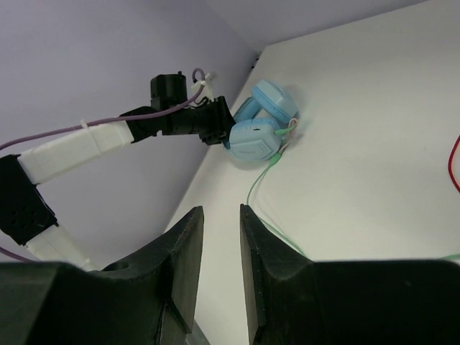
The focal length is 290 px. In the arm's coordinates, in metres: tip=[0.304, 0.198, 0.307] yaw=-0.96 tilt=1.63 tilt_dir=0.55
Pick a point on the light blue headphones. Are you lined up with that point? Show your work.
Light blue headphones: pixel (256, 139)
Going straight down, the gripper lands at: (421, 326)
Gap right in the image ≈ -0.120 m
Gap up in the image ≈ 0.340 m
Image right, in the arm's axes = (cos(yaw), sin(yaw)) = (cos(-0.96), sin(-0.96)) = (0.574, -0.819)
Image up, in the arm's axes = (-sin(yaw), cos(yaw)) = (0.819, 0.574)
Move = gap right × image right + gap up × image up = -0.120 × (0.574, -0.819) + 0.340 × (0.819, 0.574) = (0.210, 0.293) m
Goal = tip + move = (0.304, 0.198) + (0.210, 0.293) = (0.514, 0.491) m
Length of the move = √(0.210² + 0.293²) = 0.360 m
Lined up (within 0.02 m)? 0.360 ≥ 0.02, so no
